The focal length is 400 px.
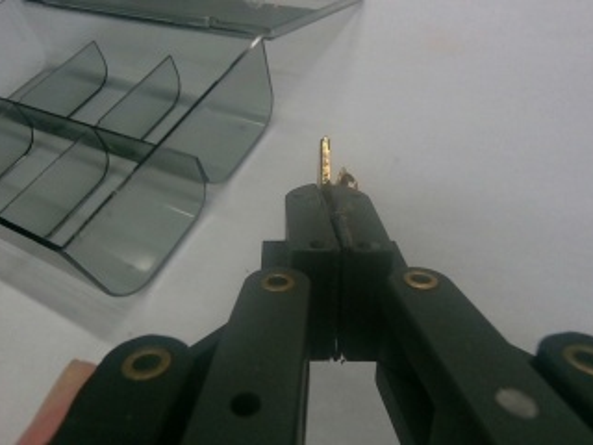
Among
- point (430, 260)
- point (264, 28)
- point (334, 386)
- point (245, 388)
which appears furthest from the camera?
point (264, 28)

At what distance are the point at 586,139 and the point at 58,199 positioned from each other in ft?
0.80

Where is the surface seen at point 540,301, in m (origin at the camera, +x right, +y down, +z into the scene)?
(0.083, 0.027, 0.137)

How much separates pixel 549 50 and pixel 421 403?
0.751ft

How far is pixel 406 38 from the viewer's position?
24.1 centimetres

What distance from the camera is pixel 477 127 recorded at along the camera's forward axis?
0.19 meters

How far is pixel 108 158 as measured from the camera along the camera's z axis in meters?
0.20

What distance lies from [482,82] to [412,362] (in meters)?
0.19

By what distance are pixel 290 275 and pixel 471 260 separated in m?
0.10

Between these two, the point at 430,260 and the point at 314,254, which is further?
the point at 430,260

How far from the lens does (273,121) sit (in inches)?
8.24

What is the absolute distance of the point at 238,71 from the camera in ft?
0.54

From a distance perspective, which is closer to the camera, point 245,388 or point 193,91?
point 245,388

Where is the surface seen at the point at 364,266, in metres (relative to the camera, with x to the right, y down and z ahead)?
(0.013, 0.008, 0.076)

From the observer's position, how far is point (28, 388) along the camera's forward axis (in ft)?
0.46

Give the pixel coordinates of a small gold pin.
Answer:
(325, 160)

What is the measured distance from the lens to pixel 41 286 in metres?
0.16

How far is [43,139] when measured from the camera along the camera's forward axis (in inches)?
8.50
